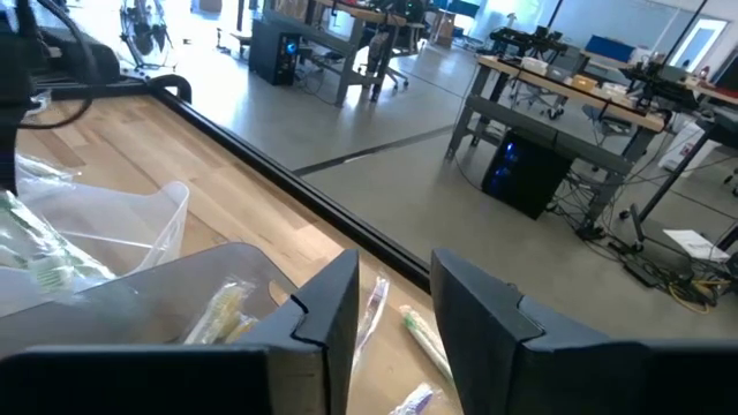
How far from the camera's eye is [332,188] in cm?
224.7

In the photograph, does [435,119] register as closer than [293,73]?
No

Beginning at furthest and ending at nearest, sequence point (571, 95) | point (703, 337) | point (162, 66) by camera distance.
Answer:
point (162, 66) > point (571, 95) > point (703, 337)

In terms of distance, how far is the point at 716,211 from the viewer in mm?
3433

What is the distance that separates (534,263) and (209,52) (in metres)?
3.563

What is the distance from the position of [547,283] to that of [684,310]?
88.1 centimetres

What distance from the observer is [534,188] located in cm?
254.3

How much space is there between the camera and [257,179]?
1.824 feet

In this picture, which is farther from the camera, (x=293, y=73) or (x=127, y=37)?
(x=293, y=73)

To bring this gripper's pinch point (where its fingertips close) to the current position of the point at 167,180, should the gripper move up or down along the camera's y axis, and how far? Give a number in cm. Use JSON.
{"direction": "up", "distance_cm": 5.1}

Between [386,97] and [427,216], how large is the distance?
2169mm

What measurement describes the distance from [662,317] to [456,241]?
1.194m

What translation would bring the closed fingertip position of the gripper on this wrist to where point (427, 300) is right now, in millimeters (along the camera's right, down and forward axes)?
(60, 93, 327)

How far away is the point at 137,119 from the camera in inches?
24.12

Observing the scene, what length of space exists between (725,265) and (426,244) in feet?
6.685

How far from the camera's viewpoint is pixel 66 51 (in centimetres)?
25.8

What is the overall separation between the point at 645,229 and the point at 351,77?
104.16 inches

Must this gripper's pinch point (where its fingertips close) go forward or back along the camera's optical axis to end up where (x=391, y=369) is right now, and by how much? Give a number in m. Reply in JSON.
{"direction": "forward", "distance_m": 0.238}

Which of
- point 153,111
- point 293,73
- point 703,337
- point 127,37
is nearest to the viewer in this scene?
point 153,111

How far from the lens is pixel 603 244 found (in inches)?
101.12

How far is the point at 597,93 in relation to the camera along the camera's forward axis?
7.802ft

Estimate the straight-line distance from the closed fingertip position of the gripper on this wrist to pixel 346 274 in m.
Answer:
0.027

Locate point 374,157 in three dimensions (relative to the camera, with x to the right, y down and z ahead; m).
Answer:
(0.054, -0.345, 2.758)

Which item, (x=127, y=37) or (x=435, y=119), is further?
(x=435, y=119)

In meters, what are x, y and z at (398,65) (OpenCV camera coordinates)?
(0.408, -1.798, 4.842)

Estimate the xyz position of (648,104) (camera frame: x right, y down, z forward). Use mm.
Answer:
(1887, -670, 2487)

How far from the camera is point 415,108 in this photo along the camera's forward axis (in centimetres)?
398.8
